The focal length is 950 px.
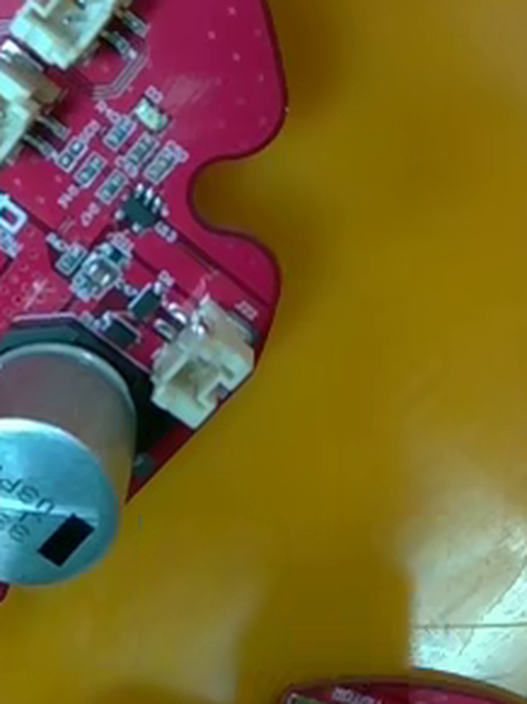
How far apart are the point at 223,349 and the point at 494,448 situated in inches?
1.57

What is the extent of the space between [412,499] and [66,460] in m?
0.047

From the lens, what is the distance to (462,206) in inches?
3.80

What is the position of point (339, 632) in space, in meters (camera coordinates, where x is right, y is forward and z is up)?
(0.009, 0.112, -0.033)

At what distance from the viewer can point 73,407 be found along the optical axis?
0.076m

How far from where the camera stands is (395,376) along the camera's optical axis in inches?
4.01

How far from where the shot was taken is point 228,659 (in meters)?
0.112

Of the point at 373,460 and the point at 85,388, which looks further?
the point at 373,460

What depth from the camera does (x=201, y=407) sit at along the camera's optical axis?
8.2 cm

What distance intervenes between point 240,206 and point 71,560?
3.8 cm

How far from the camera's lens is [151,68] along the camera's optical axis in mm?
76

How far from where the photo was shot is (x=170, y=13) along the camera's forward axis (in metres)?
0.074

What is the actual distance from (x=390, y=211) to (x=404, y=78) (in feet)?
0.043

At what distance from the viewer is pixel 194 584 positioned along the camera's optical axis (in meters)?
0.108

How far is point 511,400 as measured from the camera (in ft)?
0.342

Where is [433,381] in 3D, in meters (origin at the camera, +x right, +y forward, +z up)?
(0.018, 0.103, -0.003)

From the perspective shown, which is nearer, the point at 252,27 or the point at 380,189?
the point at 252,27

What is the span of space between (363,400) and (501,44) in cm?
3.8

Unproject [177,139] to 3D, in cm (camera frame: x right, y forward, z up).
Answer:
(-0.7, 7.8, 1.8)
